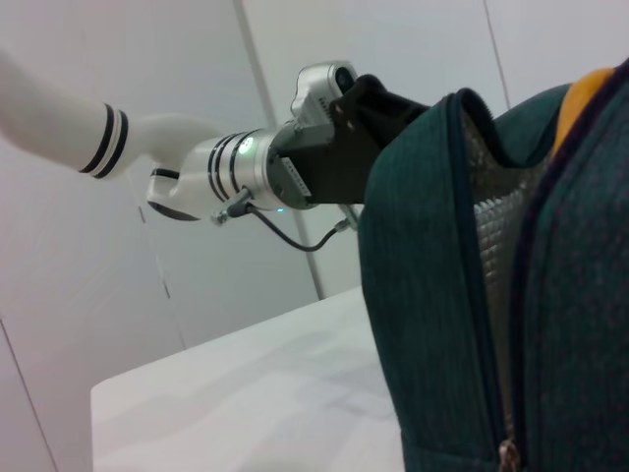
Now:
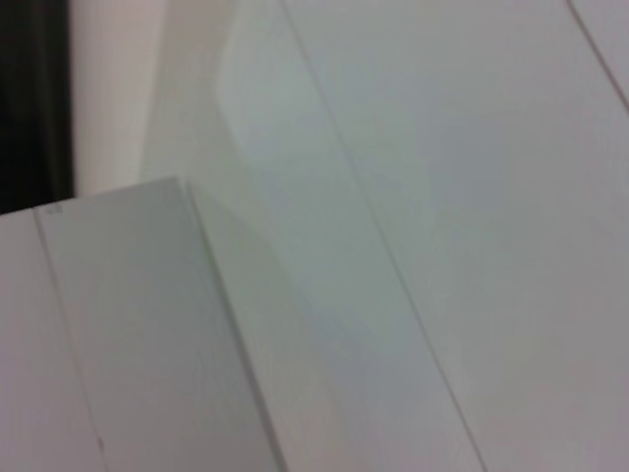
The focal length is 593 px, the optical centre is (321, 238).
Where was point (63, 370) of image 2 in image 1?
[65, 41]
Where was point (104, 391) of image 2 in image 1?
[109, 69]
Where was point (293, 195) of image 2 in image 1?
out of view
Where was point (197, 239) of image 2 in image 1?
out of view
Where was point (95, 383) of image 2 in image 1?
[99, 59]
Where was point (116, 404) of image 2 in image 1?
[121, 83]
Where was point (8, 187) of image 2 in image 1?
out of view
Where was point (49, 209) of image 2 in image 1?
out of view
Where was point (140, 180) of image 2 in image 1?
out of view
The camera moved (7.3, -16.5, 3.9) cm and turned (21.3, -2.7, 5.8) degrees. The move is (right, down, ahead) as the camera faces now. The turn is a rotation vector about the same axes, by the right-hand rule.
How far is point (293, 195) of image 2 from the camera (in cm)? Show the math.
Same point in image 1: out of view, so can't triangulate
Depth by eye ≈ 96.7 cm
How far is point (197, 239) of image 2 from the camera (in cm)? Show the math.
Same point in image 1: out of view, so can't triangulate
Depth by eye ≈ 154.1 cm
